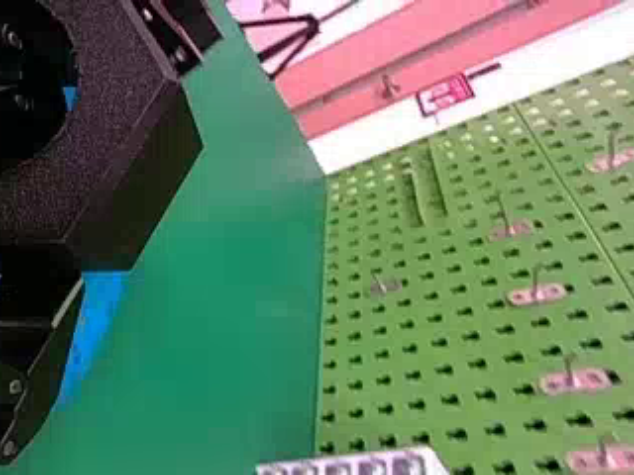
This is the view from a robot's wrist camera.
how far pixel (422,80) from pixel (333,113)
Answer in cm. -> 36.8 cm
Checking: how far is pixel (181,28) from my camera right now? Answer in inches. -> 12.5 in
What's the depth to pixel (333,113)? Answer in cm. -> 179.0 cm
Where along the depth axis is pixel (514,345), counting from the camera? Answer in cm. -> 66.6 cm
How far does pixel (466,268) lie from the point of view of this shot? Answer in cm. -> 80.4 cm
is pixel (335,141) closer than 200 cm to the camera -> yes
